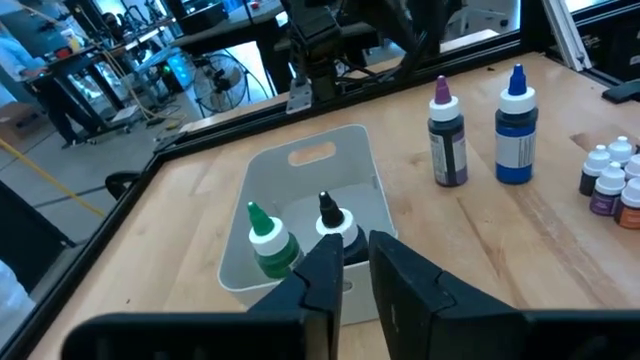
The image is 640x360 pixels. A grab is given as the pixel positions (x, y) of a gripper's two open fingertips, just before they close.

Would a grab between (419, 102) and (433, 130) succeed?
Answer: No

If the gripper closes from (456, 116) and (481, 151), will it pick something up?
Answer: No

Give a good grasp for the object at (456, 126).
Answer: [[415, 120], [475, 102]]

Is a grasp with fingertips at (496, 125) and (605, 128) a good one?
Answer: No

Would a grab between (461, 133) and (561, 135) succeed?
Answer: No

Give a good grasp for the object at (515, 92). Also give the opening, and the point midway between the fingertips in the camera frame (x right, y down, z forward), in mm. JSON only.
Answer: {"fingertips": [[474, 102], [564, 97]], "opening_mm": 69, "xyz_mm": [171, -73, 282]}

